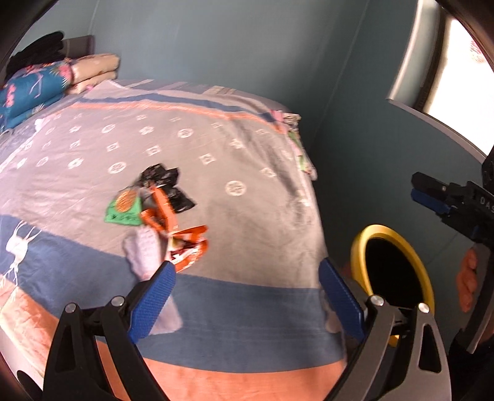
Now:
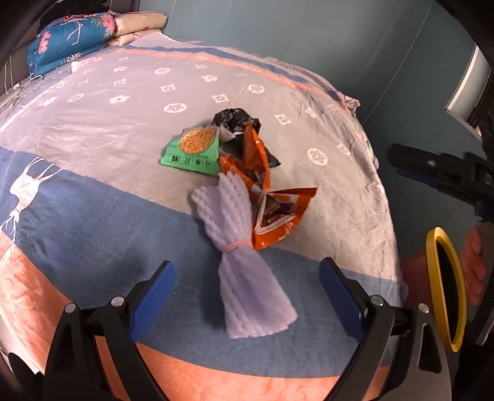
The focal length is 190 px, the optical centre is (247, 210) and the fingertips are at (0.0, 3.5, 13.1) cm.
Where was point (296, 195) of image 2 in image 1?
[190, 233]
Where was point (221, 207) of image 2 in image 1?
[137, 251]
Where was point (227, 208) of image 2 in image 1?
[139, 251]
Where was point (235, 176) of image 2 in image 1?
[147, 227]
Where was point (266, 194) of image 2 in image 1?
[170, 236]
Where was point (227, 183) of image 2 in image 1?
[139, 234]
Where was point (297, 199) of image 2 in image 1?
[190, 236]
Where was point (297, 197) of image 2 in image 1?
[190, 235]
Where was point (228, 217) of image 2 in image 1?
[140, 257]
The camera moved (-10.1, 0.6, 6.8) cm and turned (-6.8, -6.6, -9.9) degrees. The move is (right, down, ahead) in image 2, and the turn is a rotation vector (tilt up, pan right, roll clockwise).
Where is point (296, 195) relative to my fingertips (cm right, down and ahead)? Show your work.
Match in image 1: (190, 233)
Lens distortion: small
Corrected for the turn = (190, 233) rotated by (6.8, 6.6, 9.9) degrees = (212, 202)
Shift in x = 212 - 296 = -84 px
Pixels from centre = 212 - 247 = -35 px
Depth = (focal length · move right - pixels from centre · move ahead) / shift = (190 · (-10.1) - (-35) · 6.8) / (-84) = (-1919 - (-238)) / (-84) = -1681 / (-84) = 20.0 cm
Right of the camera = (x - centre x) · depth / focal length = (296 - 247) · 20.0 / 190 = 5.2 cm
Down from the camera = (y - centre y) · depth / focal length = (195 - 210) · 20.0 / 190 = -1.6 cm
Offset = (right, down, depth) - fingertips = (5.2, -1.6, 20.0) - (0.0, 3.5, 13.1) = (5.2, -5.1, 6.9) cm
Would closing now pinch that exact spot? no
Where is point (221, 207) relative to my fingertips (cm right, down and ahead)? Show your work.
Match in image 1: (137, 251)
Lens distortion: too large to triangulate
Estimated depth ≈ 16.7 cm
Right of the camera = (x - centre x) · depth / focal length = (221 - 247) · 16.7 / 190 = -2.3 cm
Down from the camera = (y - centre y) · depth / focal length = (207 - 210) · 16.7 / 190 = -0.3 cm
Offset = (right, down, depth) - fingertips = (-2.3, -0.3, 16.7) - (0.0, 3.5, 13.1) = (-2.3, -3.8, 3.6) cm
Would closing now pinch that exact spot? no
